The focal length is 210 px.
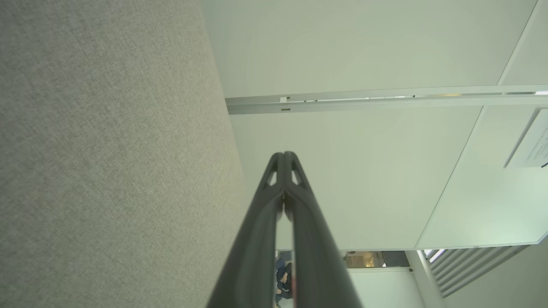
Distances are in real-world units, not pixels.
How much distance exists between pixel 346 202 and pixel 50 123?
3.434 feet

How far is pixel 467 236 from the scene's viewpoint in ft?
3.509

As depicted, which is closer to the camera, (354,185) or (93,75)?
(93,75)

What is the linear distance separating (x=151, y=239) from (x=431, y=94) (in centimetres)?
85.0

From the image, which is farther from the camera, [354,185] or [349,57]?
[354,185]

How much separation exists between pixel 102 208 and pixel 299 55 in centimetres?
65.1

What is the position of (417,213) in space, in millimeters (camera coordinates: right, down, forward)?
(698, 316, 1007)

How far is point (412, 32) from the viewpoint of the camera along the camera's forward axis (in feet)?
1.949

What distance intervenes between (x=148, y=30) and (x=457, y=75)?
0.839 metres

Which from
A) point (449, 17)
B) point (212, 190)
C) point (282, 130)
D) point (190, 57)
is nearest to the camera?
point (190, 57)

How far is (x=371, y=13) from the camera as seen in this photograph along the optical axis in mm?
579

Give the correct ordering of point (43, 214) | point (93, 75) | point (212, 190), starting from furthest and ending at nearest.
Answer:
1. point (212, 190)
2. point (93, 75)
3. point (43, 214)

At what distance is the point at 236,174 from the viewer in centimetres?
49.7

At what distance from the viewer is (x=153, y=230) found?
0.700ft

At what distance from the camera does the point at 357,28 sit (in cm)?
60.5

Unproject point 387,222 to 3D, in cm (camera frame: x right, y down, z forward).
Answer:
(57.6, 37.9, 106.2)

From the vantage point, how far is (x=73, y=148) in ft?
0.450

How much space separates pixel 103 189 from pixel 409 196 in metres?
1.113

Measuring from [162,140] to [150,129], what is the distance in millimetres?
20

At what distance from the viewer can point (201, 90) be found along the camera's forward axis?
0.324m

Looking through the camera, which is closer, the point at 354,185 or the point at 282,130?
the point at 282,130

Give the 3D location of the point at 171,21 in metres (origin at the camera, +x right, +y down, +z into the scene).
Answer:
(-0.122, -0.151, 0.243)

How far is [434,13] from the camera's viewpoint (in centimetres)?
56.0
